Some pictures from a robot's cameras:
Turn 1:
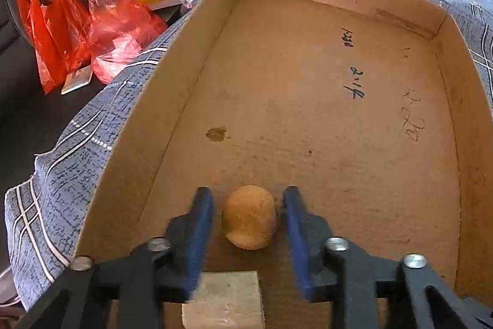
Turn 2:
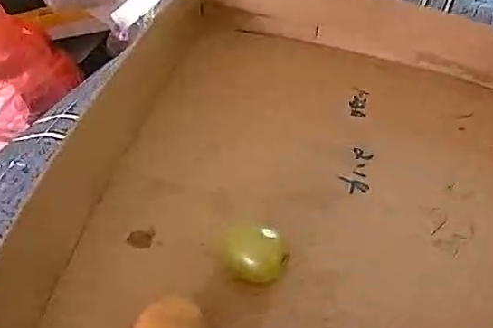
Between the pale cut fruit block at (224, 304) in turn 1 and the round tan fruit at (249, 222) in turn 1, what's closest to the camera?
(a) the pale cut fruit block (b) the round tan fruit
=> a
